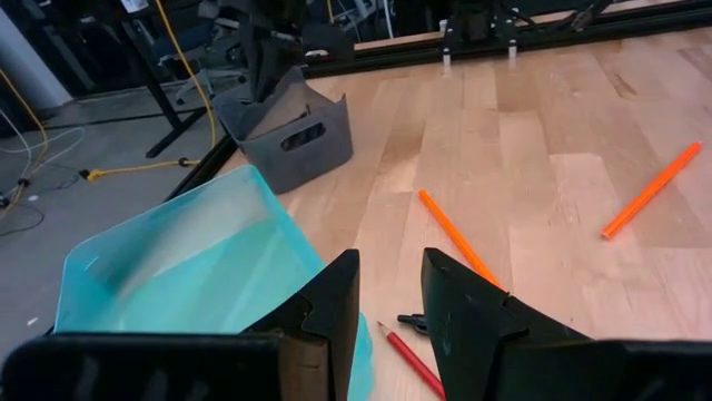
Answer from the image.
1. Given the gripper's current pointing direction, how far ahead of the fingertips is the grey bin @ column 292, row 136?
approx. 0.322 meters
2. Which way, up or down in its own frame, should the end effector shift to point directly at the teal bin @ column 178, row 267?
down
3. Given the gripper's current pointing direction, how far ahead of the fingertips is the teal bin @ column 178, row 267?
approx. 0.240 meters
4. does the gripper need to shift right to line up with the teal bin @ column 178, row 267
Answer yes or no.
no
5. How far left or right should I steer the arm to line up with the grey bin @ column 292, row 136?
0.089 meters to the left
